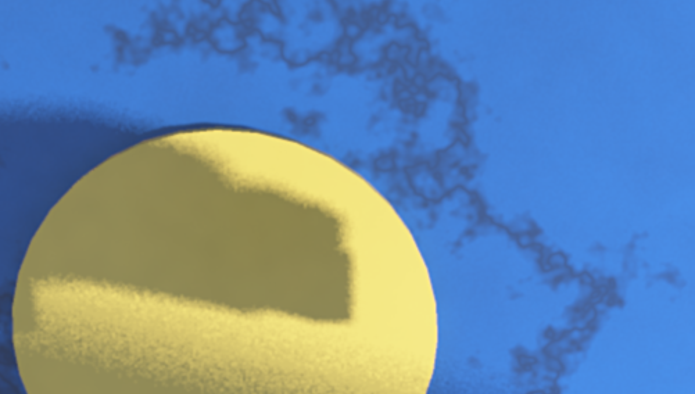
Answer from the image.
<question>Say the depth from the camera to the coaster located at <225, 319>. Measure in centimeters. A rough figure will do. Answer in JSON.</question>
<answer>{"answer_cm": 21}</answer>
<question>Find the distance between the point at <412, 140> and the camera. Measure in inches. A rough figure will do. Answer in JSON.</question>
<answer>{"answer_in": 8}</answer>
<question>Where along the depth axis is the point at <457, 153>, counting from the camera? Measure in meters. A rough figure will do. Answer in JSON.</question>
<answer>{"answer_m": 0.20}</answer>
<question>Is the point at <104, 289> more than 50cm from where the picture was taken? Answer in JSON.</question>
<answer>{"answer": false}</answer>
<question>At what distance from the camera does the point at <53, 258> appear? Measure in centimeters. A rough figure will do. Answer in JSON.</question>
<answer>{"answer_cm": 20}</answer>
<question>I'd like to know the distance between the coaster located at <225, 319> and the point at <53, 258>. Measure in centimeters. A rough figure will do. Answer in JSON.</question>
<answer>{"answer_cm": 4}</answer>
